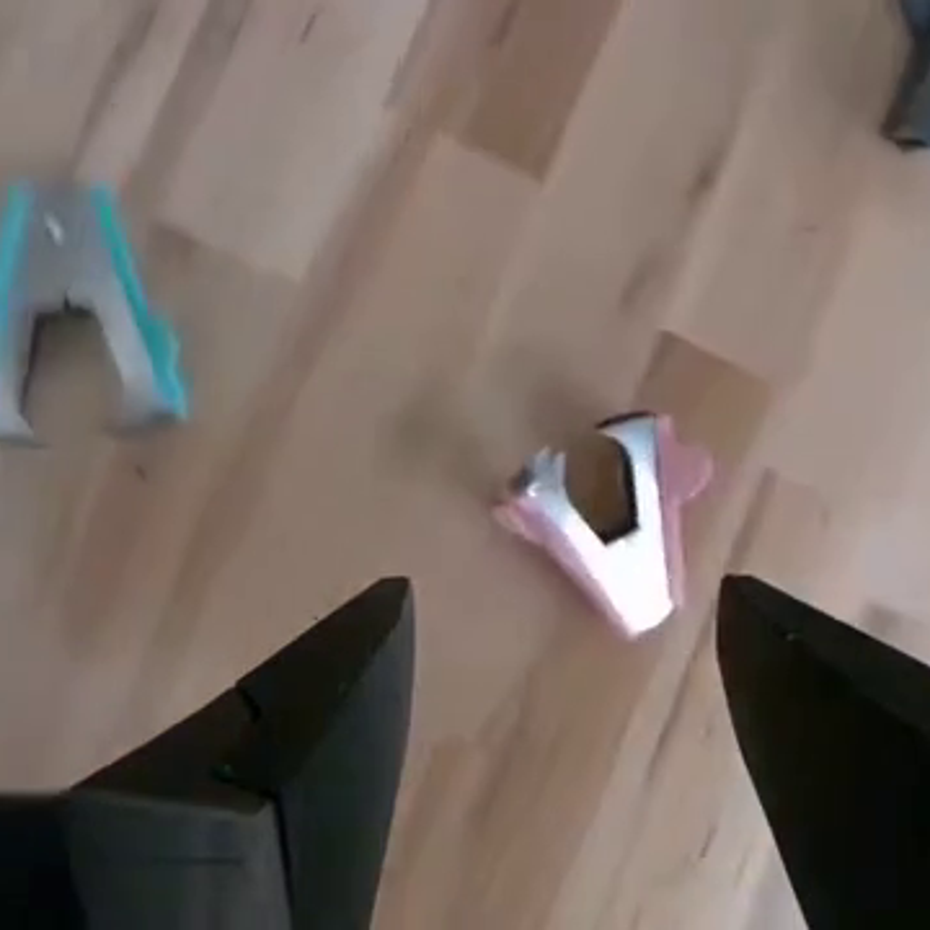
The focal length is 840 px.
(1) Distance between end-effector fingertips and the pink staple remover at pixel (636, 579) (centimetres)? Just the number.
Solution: 10.9
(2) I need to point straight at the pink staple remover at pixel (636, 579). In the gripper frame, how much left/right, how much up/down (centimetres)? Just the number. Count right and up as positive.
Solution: (2.5, -4.7)
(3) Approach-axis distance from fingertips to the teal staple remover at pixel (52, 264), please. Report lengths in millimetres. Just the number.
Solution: 89
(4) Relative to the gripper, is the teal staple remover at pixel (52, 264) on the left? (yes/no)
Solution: Yes
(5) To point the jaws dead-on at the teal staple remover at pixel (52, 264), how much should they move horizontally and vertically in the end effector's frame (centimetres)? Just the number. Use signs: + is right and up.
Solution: (-10.8, 3.3)
